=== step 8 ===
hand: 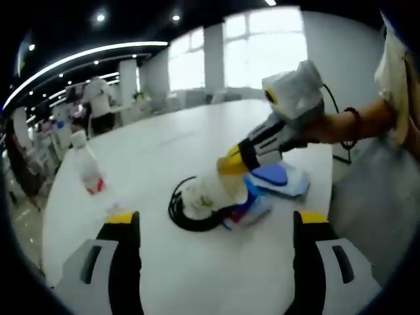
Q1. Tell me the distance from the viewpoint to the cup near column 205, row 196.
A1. About 17.3 cm.

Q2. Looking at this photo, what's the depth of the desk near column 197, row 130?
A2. About 65.1 cm.

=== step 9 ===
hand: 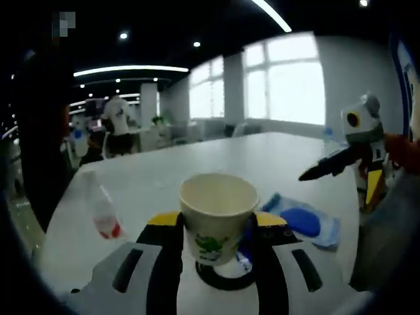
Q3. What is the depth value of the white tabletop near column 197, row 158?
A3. About 78.6 cm.

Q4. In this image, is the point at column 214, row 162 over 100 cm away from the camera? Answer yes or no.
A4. No.

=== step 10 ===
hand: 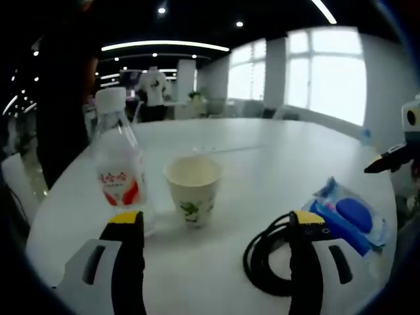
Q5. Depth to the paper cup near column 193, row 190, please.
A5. About 13.9 cm.

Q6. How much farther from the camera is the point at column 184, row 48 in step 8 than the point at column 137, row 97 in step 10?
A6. 108.5 cm.

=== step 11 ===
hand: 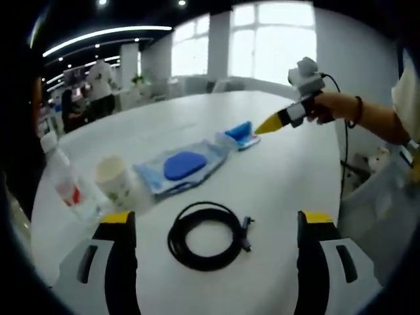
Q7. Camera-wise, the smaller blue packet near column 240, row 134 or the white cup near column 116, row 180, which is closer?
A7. The white cup.

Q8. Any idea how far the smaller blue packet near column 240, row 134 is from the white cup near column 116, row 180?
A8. About 36.1 cm.

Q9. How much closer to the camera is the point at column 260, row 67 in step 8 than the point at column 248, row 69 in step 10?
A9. 117.0 cm.

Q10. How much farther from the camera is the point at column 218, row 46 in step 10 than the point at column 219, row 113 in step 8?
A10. 231.0 cm.

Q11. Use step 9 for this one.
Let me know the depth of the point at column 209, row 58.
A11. About 344.9 cm.

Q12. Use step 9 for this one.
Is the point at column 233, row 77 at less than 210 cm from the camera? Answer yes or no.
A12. No.

